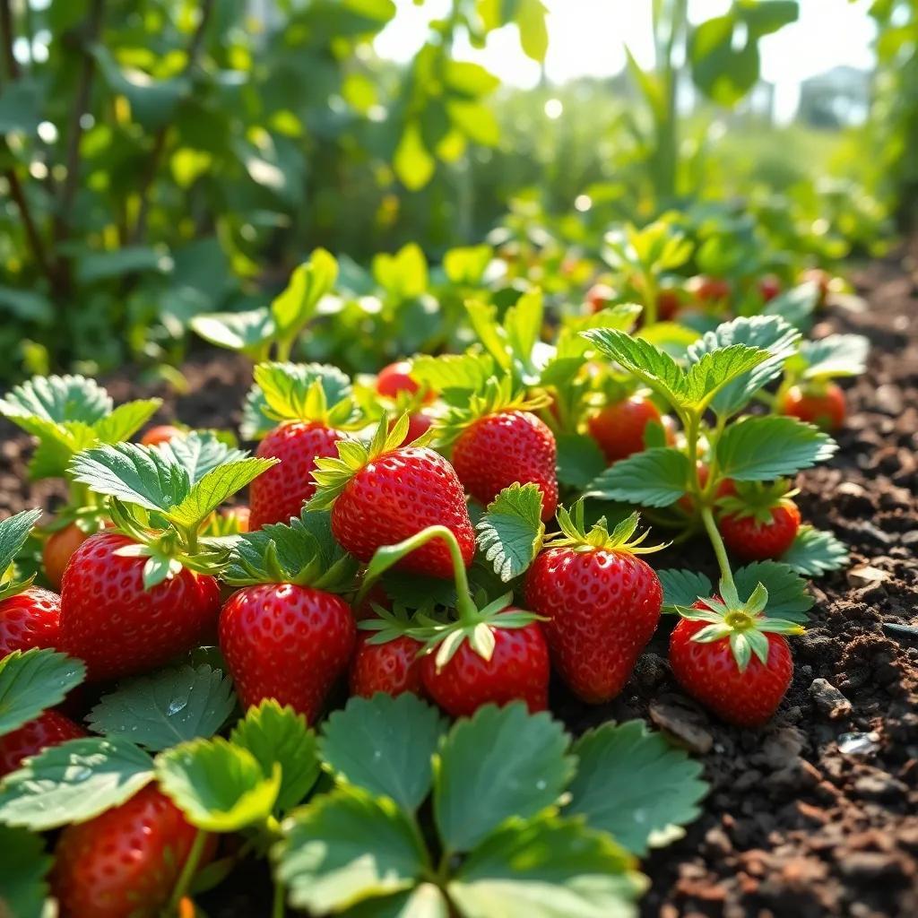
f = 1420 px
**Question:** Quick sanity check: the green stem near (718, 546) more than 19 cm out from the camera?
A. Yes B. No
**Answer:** A. Yes

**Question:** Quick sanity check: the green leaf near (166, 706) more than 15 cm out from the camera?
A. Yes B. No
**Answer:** A. Yes

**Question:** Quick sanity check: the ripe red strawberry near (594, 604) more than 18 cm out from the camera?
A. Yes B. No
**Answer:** A. Yes

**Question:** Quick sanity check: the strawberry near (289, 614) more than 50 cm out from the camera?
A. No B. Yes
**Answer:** A. No

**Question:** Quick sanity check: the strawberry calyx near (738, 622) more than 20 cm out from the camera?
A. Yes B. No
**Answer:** A. Yes

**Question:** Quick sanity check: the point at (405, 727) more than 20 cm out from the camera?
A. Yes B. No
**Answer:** A. Yes

